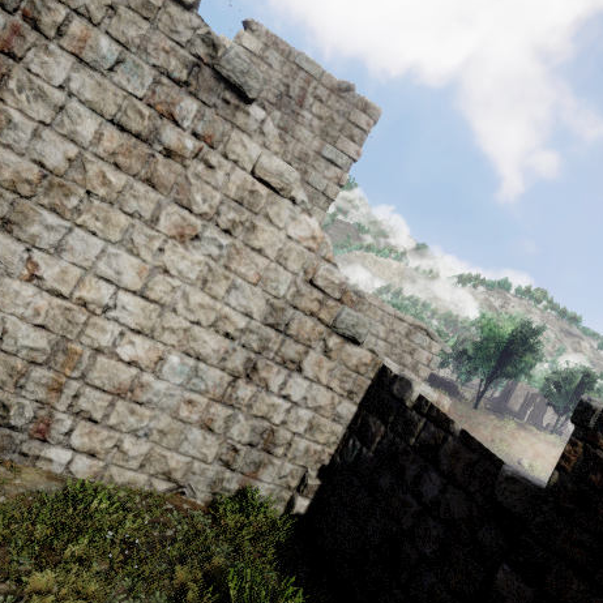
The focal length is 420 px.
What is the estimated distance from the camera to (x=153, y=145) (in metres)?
5.90

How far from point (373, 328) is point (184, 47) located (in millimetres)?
9490

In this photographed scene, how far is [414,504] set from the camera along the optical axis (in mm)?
5461

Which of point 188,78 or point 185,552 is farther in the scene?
point 188,78

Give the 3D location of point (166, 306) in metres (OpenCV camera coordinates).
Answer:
(-1.97, 0.07, 6.20)

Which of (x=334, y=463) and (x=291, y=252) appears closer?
(x=291, y=252)

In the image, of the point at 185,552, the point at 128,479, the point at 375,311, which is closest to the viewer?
the point at 185,552

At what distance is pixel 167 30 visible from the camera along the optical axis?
5809 millimetres

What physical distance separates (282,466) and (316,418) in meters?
1.01

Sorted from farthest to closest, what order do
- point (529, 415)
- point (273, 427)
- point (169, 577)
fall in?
point (529, 415)
point (273, 427)
point (169, 577)

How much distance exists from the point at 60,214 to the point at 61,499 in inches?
144

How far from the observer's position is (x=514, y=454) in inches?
1636

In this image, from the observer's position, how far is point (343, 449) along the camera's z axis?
24.1 feet

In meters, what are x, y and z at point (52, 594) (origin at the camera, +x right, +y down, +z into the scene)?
(-2.38, 2.82, 4.06)

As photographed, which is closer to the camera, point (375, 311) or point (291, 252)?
point (291, 252)

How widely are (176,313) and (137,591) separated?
3.42 meters

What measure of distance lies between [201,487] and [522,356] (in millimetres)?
48580

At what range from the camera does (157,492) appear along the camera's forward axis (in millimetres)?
6489

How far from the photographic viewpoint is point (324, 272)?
6.96 meters

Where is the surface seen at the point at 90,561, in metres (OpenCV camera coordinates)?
(-2.33, 2.89, 4.67)

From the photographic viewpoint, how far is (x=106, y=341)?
598cm

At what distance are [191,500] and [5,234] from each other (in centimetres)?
471

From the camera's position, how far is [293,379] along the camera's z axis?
7067 millimetres
